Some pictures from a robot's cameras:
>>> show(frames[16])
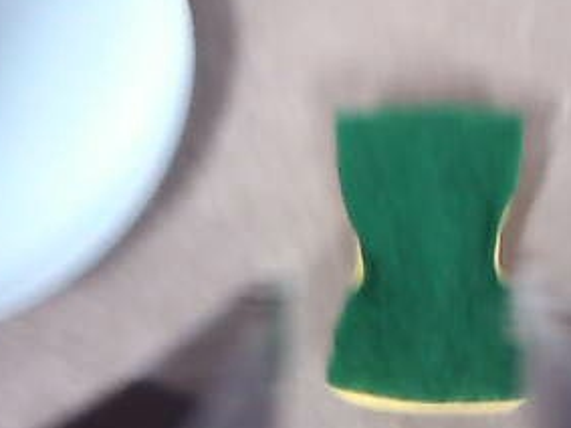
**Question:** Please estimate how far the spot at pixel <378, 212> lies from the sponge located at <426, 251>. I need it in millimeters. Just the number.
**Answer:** 22

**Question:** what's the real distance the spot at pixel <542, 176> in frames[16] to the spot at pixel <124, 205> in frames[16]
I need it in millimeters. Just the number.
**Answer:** 158

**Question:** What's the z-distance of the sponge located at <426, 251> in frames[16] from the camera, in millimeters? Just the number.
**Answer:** 309

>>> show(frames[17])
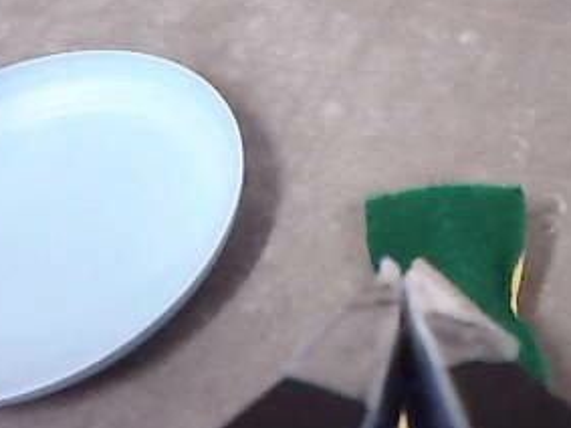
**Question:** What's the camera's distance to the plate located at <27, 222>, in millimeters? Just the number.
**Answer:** 461

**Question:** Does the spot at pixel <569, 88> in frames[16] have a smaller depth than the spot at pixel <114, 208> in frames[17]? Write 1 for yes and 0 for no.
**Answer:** 1

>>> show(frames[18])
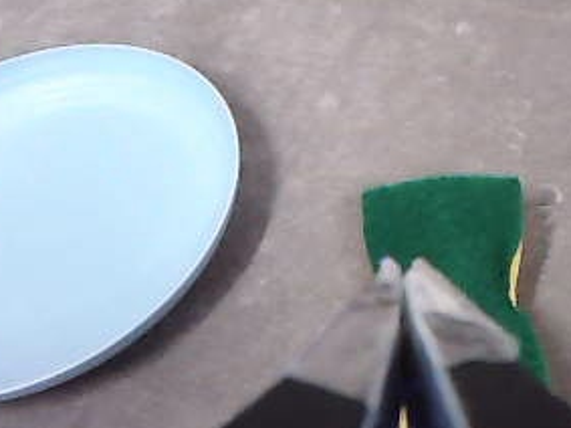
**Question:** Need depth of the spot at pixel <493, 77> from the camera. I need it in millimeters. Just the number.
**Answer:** 452

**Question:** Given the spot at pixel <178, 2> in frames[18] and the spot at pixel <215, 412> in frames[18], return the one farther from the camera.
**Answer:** spot at pixel <178, 2> in frames[18]

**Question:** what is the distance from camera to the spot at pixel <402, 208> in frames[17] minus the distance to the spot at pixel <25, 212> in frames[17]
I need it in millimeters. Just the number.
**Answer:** -92

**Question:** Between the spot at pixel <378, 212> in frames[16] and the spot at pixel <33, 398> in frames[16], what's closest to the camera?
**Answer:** spot at pixel <378, 212> in frames[16]

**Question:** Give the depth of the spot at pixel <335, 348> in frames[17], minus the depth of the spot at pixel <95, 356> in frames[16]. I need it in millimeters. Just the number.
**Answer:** -261

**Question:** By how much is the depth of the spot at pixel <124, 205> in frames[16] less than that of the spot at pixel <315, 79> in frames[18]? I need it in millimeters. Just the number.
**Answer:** 126

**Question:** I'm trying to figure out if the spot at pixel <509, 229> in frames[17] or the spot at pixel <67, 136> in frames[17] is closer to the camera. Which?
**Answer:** spot at pixel <509, 229> in frames[17]

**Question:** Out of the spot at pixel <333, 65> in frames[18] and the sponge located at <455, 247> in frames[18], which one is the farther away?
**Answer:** spot at pixel <333, 65> in frames[18]

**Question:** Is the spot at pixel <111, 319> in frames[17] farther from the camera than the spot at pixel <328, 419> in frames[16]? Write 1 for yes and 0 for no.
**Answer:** 1

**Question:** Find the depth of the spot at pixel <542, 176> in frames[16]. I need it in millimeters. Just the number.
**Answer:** 338

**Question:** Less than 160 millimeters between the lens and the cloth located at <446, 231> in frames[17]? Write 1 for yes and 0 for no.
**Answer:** 0

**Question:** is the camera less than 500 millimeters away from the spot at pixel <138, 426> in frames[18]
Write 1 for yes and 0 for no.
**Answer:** 1

